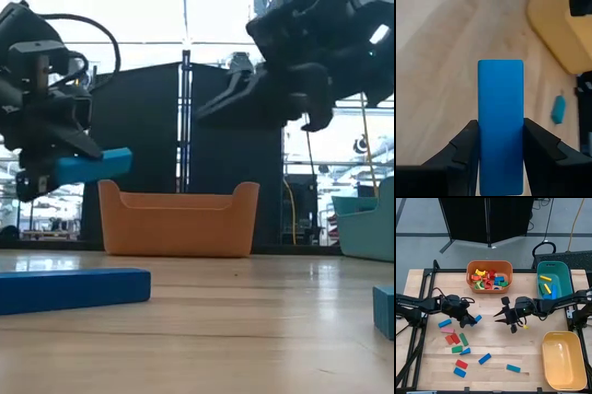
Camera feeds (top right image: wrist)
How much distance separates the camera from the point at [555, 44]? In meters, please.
0.458 meters
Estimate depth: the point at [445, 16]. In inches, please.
9.3 inches
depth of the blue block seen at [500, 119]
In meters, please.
0.092 meters
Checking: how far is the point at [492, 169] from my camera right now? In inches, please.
3.6 inches
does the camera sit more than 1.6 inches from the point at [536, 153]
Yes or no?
Yes
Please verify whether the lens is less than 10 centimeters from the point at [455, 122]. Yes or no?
No
